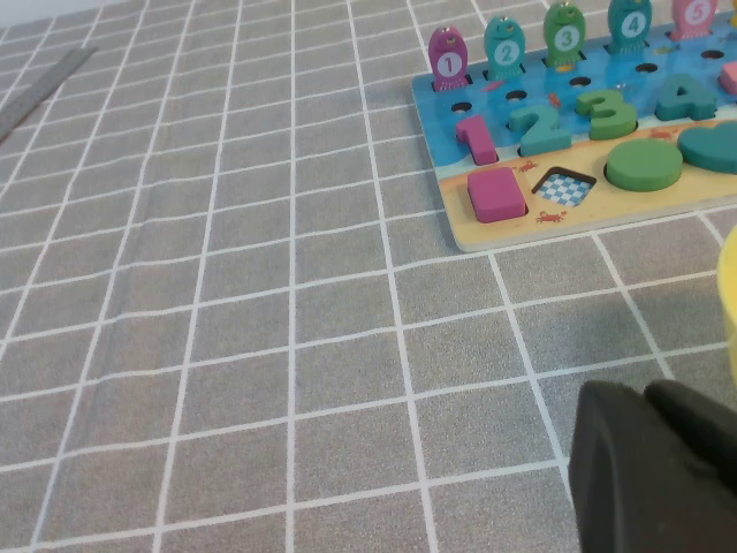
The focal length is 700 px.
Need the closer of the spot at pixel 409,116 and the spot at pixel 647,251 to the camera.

spot at pixel 647,251

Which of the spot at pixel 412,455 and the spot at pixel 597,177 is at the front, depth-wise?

spot at pixel 412,455

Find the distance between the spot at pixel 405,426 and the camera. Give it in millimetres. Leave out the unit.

262

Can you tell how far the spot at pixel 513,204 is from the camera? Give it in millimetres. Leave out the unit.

328

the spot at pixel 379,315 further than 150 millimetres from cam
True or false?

true

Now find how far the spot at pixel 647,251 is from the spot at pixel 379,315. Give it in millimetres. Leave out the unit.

120

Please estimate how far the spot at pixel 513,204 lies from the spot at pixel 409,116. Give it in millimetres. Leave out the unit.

127

